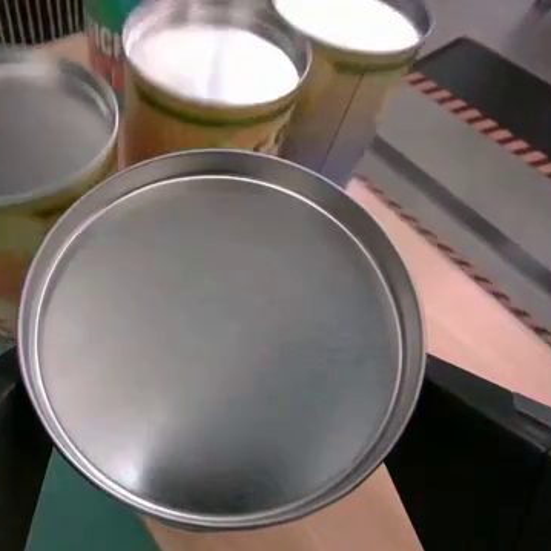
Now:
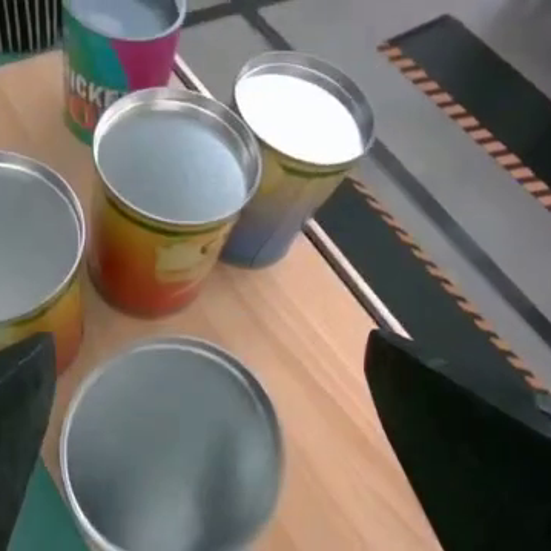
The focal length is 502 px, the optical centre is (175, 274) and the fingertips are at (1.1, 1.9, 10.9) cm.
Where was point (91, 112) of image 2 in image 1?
[118, 67]
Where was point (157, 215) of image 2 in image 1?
[200, 98]
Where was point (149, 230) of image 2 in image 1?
[191, 123]
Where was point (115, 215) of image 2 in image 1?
[152, 117]
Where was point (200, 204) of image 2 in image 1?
[247, 89]
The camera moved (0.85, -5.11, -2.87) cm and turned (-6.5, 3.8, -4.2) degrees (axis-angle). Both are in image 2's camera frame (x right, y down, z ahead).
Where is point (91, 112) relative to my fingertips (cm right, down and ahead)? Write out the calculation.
Match in image 1: (118, 67)
Lens distortion: small
Corrected for the turn = (118, 67) rotated by (6.5, -3.8, 4.2) degrees = (98, -11)
Disparity in y = -11 - 112 = -123 px
Pixels from centre = -11 - 274 = -285 px
Depth = (focal length × move down - pixels from centre × move ahead) / disparity = (502 × (-5.11) - (-285) × (-2.87)) / (-123) = (-2565.22 - 817.95) / (-123) = -3383.17 / (-123) = 27.5 cm
Right of the camera = (x - centre x) × depth / focal length = (91 - 175) × 27.5 / 502 = -4.6 cm
Down from the camera = (y - centre y) × depth / focal length = (112 - 274) × 27.5 / 502 = -8.9 cm
Offset = (right, down, depth) - fingertips = (-4.6, -8.9, 27.5) - (1.1, 1.9, 10.9) = (-5.7, -10.8, 16.6) cm
Between the fingers? no
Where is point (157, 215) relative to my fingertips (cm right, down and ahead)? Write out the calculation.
Match in image 1: (200, 98)
Lens distortion: small
Corrected for the turn = (200, 98) rotated by (6.5, -3.8, 4.2) degrees = (183, 33)
Disparity in y = 33 - 215 = -182 px
Pixels from centre = 33 - 274 = -241 px
Depth = (focal length × move down - pixels from centre × move ahead) / disparity = (502 × (-5.11) - (-241) × (-2.87)) / (-182) = (-2565.22 - 691.67) / (-182) = -3256.89 / (-182) = 17.9 cm
Right of the camera = (x - centre x) × depth / focal length = (157 - 175) × 17.9 / 502 = -0.6 cm
Down from the camera = (y - centre y) × depth / focal length = (215 - 274) × 17.9 / 502 = -2.1 cm
Offset = (right, down, depth) - fingertips = (-0.6, -2.1, 17.9) - (1.1, 1.9, 10.9) = (-1.7, -4.0, 7.0) cm
Between the fingers? no
